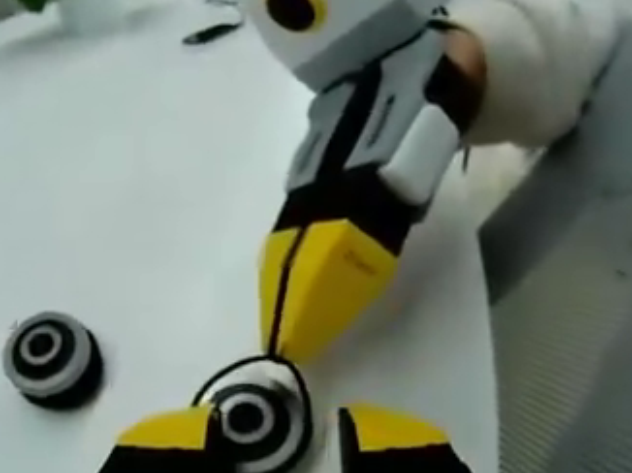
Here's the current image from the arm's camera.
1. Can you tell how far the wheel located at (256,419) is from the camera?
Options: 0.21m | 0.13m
0.13m
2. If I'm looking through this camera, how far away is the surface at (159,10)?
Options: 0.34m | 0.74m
0.74m
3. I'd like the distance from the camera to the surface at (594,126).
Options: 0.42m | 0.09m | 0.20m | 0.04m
0.20m
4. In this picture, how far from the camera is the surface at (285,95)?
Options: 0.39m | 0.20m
0.39m
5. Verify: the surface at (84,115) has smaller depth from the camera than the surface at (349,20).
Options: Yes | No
No
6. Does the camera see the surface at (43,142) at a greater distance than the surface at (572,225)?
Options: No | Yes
Yes
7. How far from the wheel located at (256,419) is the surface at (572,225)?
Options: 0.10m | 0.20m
0.20m
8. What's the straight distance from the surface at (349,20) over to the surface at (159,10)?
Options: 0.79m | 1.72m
0.79m
